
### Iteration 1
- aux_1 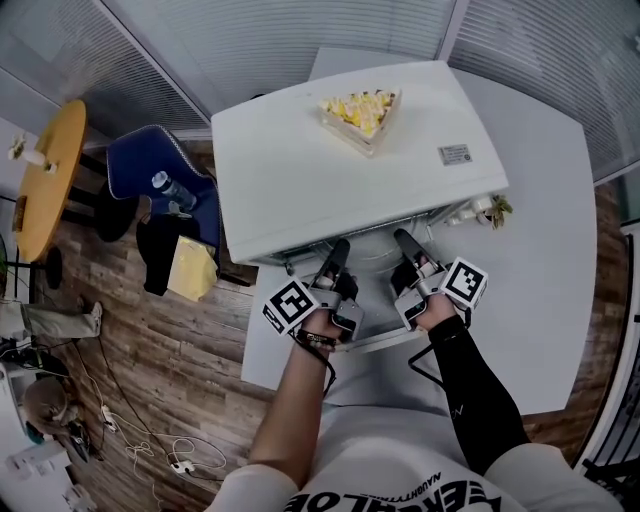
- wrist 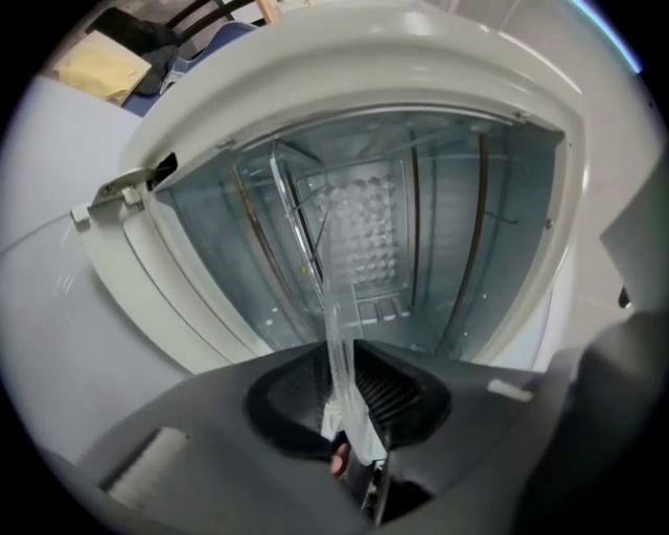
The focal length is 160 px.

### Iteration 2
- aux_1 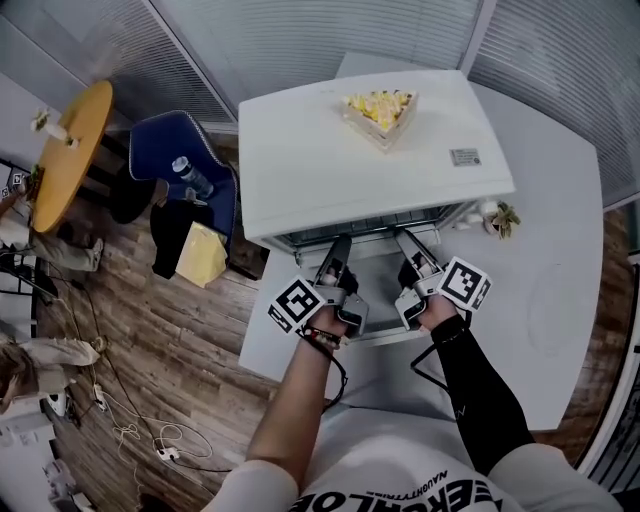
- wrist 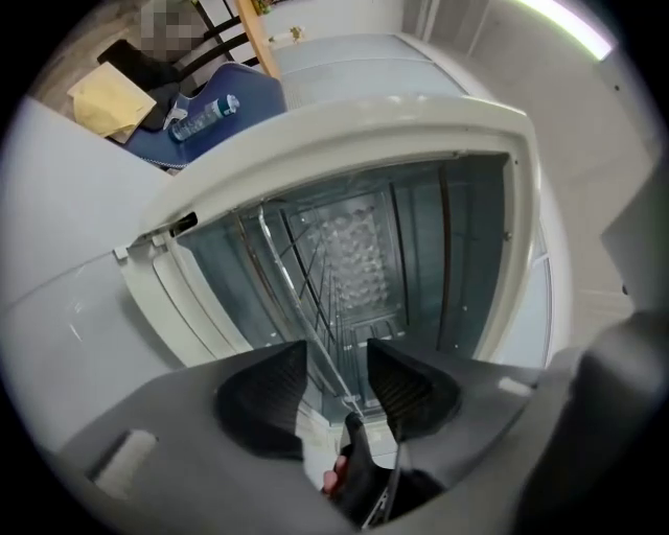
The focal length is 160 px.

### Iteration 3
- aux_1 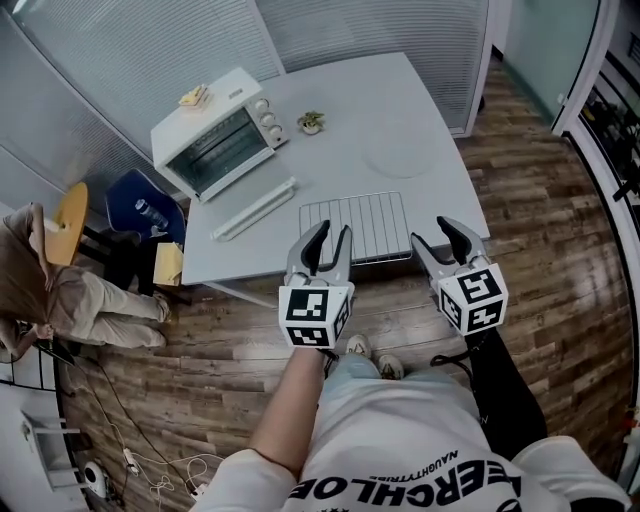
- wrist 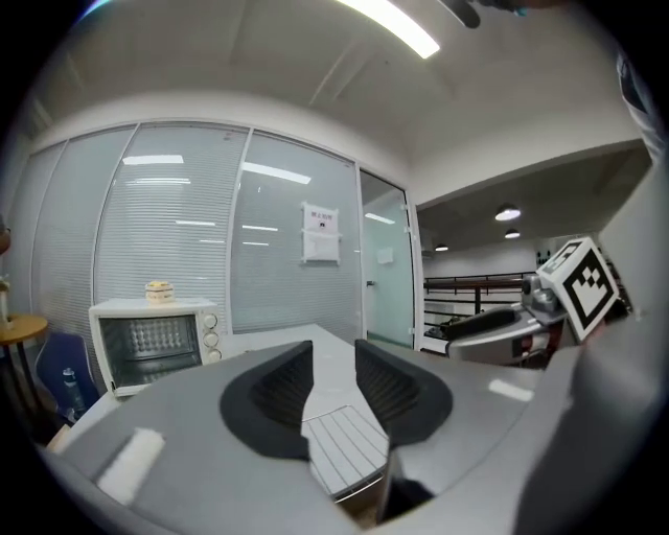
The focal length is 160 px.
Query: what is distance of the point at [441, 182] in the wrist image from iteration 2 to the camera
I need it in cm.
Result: It's about 11.8 centimetres away.
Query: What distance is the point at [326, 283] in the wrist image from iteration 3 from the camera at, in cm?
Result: 126.0 centimetres.
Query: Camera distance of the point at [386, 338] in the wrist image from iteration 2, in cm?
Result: It's about 32.7 centimetres away.
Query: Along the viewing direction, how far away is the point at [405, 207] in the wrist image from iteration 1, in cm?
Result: The camera is 27.8 centimetres from the point at [405, 207] in the wrist image from iteration 1.
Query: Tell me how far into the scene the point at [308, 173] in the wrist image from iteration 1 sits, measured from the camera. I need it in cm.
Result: About 24.6 centimetres from the camera.
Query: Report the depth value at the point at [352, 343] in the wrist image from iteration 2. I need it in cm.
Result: About 33.9 centimetres.
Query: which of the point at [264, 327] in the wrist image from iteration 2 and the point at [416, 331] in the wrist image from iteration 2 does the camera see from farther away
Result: The point at [416, 331] in the wrist image from iteration 2 is further away.
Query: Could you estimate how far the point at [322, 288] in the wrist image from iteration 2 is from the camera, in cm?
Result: Close to 34.8 centimetres.
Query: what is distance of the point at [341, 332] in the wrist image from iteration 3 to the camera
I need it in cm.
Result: That's 128.2 centimetres.
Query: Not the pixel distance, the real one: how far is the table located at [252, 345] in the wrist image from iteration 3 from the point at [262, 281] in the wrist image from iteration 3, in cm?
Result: That's roughly 42.7 centimetres.
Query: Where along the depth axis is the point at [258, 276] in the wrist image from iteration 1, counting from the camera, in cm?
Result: Estimated at 13.9 centimetres.
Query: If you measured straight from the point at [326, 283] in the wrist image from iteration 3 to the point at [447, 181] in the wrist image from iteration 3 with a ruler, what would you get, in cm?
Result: About 199.9 centimetres, straight-line.
